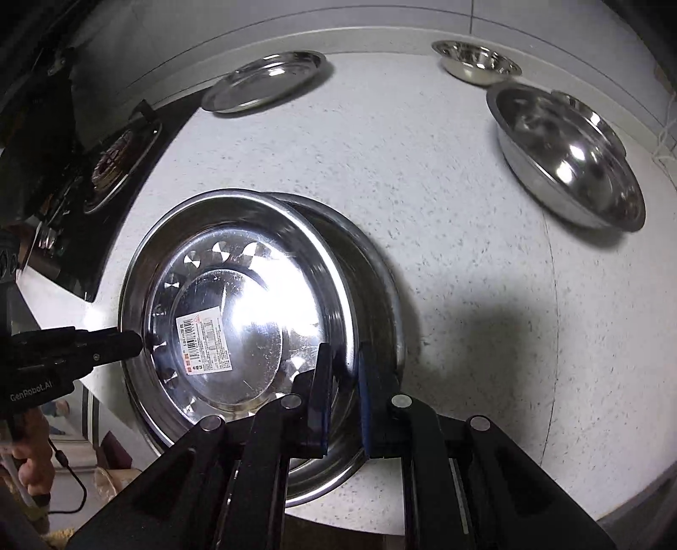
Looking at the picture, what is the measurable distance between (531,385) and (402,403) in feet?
0.368

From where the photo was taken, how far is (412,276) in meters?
0.158

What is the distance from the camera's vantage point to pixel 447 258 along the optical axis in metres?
0.159

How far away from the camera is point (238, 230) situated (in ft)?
0.516

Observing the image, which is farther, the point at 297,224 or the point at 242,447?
the point at 297,224

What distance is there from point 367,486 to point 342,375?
7.3 cm

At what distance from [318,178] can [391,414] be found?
184 millimetres

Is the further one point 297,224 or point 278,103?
point 278,103

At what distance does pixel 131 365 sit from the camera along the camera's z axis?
0.137 metres

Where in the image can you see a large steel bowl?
(567,156)

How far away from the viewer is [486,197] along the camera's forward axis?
175mm

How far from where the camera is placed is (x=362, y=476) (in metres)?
0.118

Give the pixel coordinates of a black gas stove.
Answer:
[110,160]

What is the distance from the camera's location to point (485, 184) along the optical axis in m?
0.180

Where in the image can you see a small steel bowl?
[473, 59]

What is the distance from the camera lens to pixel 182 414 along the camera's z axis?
0.134 m

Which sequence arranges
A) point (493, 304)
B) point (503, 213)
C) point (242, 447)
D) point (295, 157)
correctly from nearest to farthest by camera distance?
point (242, 447) → point (493, 304) → point (503, 213) → point (295, 157)

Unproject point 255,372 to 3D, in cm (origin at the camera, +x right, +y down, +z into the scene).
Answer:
(-4.9, 5.2, 14.2)

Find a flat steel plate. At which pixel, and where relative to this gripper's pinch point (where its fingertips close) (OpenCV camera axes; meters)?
(262, 80), offset (-0.122, -0.359, 0.175)

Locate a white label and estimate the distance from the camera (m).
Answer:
(205, 342), 0.149 m

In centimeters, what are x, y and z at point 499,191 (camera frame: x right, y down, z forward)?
(13.2, -7.7, 17.6)

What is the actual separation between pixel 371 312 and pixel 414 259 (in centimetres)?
4.7
